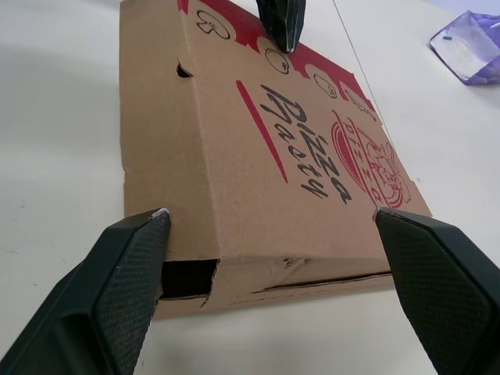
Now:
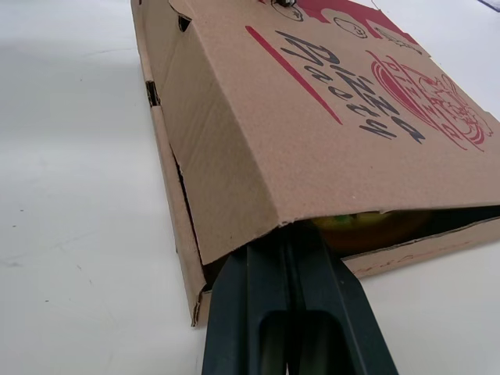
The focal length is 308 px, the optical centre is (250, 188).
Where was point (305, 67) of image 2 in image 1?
[275, 125]
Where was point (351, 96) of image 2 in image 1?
[305, 156]
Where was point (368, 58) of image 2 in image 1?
[331, 118]
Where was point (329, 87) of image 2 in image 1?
[289, 147]
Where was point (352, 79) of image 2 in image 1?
[311, 138]
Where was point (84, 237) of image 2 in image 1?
[68, 229]
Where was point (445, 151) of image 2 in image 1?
[367, 210]
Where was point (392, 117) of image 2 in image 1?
[331, 178]
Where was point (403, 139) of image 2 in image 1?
[333, 199]
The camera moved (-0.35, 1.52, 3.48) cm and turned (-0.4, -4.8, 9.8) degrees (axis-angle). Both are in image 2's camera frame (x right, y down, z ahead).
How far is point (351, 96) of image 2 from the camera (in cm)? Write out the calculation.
Same point in image 1: (305, 156)
Lens distortion: small
Without the rotation = (305, 156) rotated by (0.4, 4.8, -9.8) degrees = (325, 142)
Parallax in y = 142 - 96 = 46 px
Pixels from centre = 142 - 188 = -46 px
Depth = (focal length × move down - pixels from centre × move ahead) / parallax = (308 × 1.52 - (-46) × 3.48) / 46 = (468.16 - (-160.08)) / 46 = 628.24 / 46 = 13.7 cm
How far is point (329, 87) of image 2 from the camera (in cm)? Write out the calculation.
Same point in image 1: (289, 147)
Lens distortion: small
Without the rotation = (289, 147) rotated by (0.4, 4.8, -9.8) degrees = (308, 136)
Parallax in y = 136 - 87 = 49 px
Pixels from centre = 136 - 188 = -52 px
Depth = (focal length × move down - pixels from centre × move ahead) / parallax = (308 × 1.52 - (-52) × 3.48) / 49 = (468.16 - (-180.96)) / 49 = 649.12 / 49 = 13.2 cm
